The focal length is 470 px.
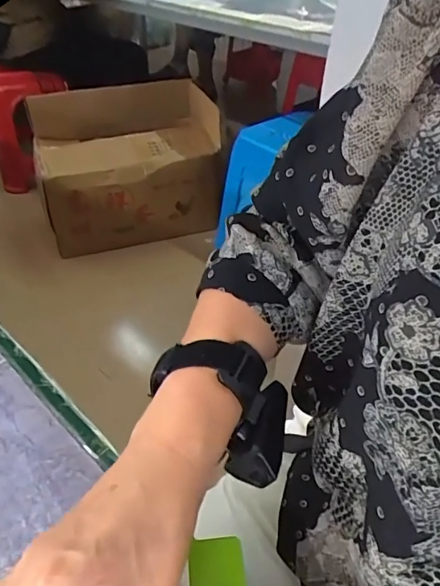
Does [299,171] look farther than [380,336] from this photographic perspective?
Yes

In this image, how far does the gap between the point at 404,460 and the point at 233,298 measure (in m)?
0.140

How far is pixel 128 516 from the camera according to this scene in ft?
0.729

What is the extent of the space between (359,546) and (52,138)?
6.495ft

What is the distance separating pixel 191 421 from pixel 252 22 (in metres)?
1.497

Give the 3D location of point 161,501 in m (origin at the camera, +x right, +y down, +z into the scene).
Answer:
(-0.029, 0.103, 0.231)

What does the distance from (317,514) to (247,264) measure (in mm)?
195

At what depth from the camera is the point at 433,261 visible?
7.58 inches

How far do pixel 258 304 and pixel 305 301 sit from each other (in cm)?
4.3

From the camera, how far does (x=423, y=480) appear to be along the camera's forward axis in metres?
0.202

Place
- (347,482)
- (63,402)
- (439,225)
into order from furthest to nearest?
(63,402) → (347,482) → (439,225)

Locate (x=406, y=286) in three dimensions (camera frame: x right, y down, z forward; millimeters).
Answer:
(81, -3, 204)

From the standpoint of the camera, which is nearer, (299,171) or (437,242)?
(437,242)

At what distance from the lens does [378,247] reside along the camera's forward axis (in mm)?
256

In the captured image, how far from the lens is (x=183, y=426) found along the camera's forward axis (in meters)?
0.251

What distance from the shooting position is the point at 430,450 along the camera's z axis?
0.652 feet

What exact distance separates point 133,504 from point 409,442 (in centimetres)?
13.2

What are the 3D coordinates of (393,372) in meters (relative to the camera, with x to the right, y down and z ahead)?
(0.079, 0.036, 0.213)

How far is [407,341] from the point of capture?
20.2 centimetres

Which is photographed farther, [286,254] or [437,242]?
[286,254]

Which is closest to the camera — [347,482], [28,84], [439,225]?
[439,225]

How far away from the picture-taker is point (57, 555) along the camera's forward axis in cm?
20.9

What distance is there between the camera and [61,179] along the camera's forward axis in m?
1.573
